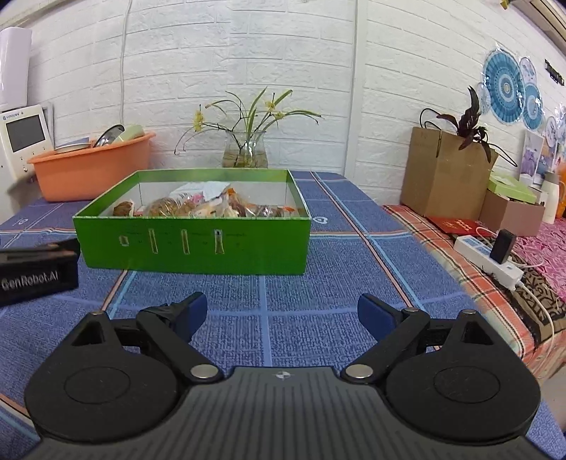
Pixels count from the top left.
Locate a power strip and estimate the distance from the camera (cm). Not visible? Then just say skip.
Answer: x=503, y=272, 39.2 cm
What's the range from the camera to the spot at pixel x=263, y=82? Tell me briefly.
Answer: The depth of the spot at pixel x=263, y=82 is 62.0 cm.
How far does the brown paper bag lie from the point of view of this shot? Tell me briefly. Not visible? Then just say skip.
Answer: From the viewpoint of this photo, the brown paper bag is 62.2 cm away.
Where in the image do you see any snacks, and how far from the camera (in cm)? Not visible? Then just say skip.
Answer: x=201, y=207, 31.2 cm
